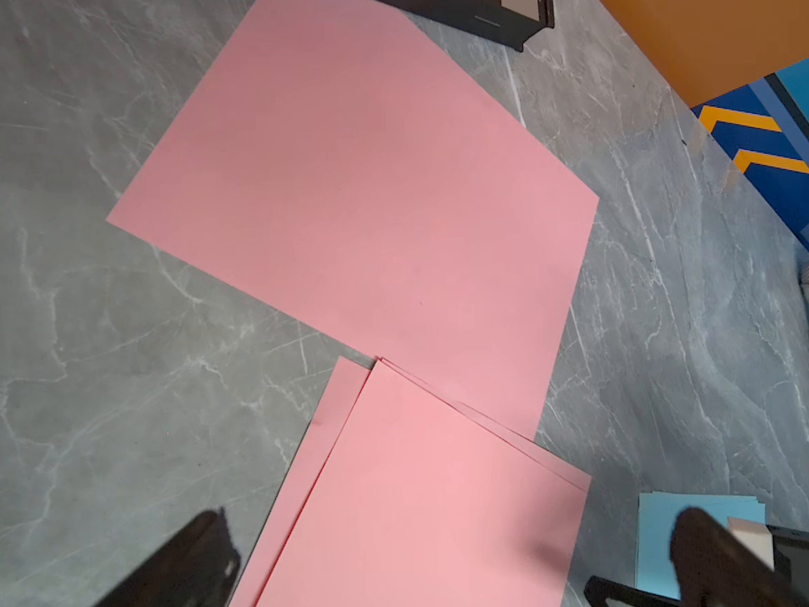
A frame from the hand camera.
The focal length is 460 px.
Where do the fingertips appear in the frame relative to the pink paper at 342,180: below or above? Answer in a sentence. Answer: The fingertips appear below the pink paper at 342,180 in the frame.
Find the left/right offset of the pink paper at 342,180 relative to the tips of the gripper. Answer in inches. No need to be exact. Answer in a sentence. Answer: It's 3 in left.
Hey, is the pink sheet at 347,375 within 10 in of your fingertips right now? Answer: Yes.
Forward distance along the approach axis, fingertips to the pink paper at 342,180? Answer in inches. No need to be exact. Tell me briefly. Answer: Close to 9 in.
